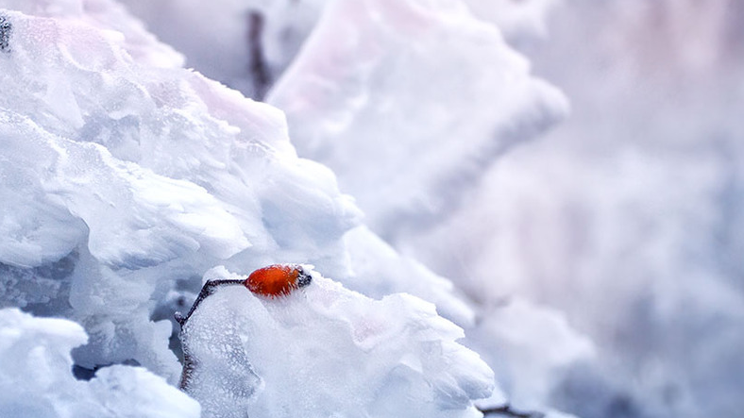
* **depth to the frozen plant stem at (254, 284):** 25.3 centimetres.
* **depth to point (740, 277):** 37.8 centimetres.
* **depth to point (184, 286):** 26.3 centimetres.
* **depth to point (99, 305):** 25.0 centimetres.
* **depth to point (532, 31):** 36.5 centimetres.
